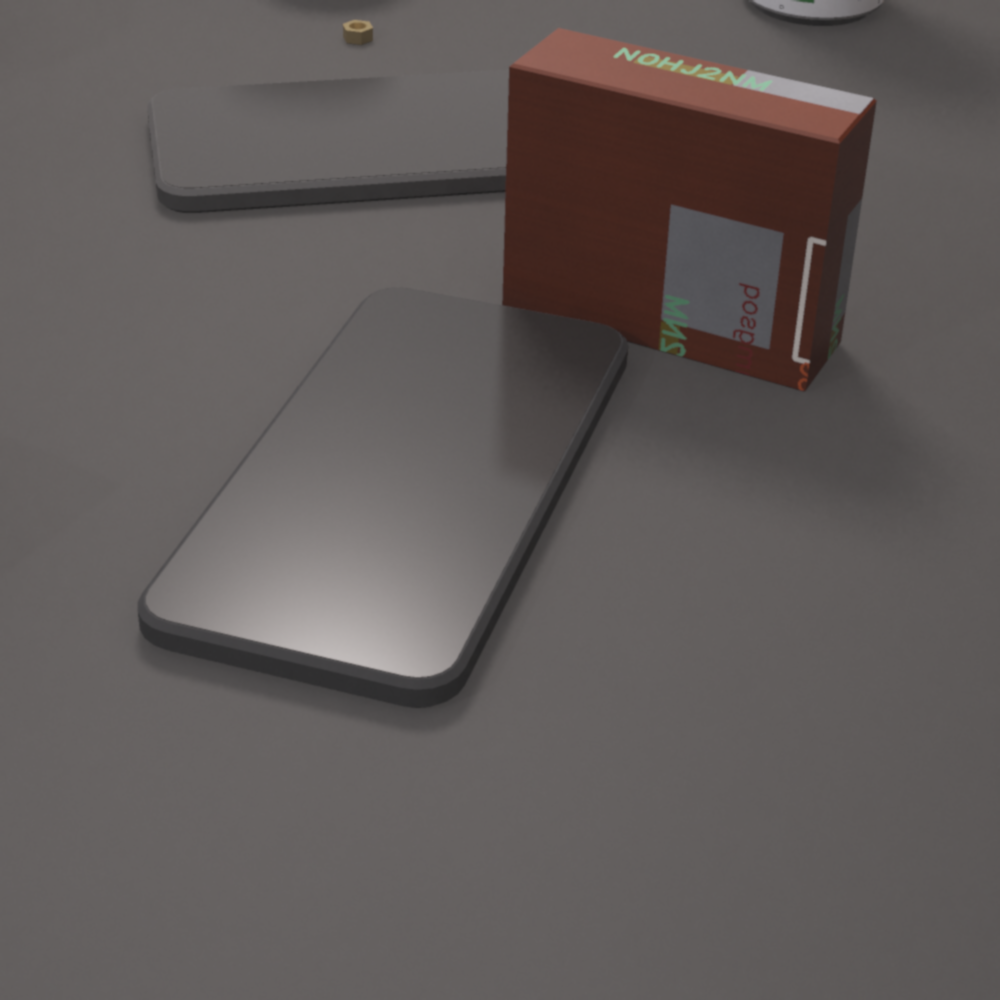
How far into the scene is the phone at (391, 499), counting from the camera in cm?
~45.8 centimetres.
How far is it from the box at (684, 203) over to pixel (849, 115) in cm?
~4.7 centimetres.
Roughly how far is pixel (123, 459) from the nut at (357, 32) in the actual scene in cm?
~26.0 centimetres.
